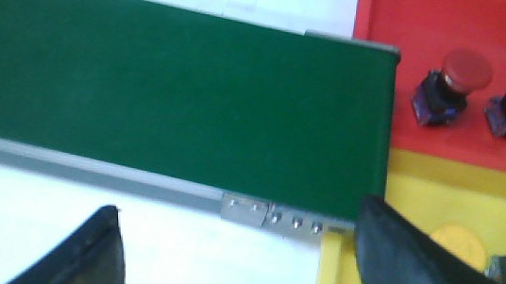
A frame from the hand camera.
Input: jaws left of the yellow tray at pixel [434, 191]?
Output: yep
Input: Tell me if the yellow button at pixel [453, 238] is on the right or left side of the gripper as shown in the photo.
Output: right
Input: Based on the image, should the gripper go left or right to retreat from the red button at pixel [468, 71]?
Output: left
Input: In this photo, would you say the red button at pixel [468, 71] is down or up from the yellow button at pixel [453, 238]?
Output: up
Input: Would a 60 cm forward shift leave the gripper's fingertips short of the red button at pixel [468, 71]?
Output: nope
